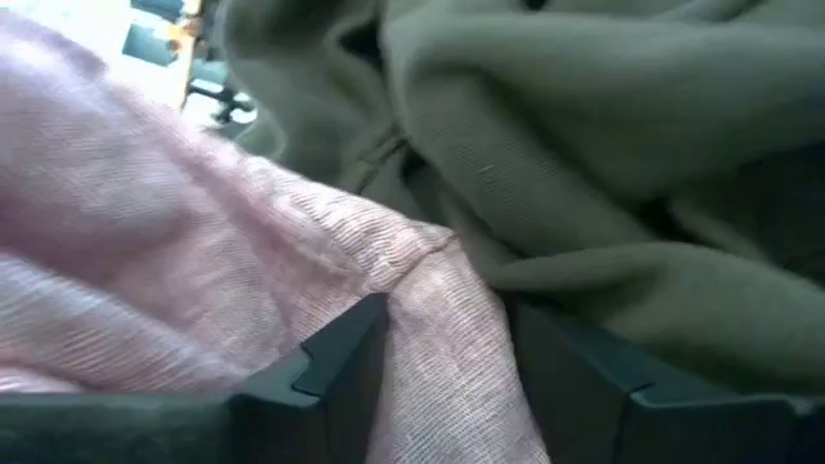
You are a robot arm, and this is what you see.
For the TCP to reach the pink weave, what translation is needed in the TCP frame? Left 6.9 cm, up 1.4 cm and forward 0.1 cm
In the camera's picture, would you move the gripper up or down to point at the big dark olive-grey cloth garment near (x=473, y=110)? Up
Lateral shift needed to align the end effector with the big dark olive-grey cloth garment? Right 0.3 cm
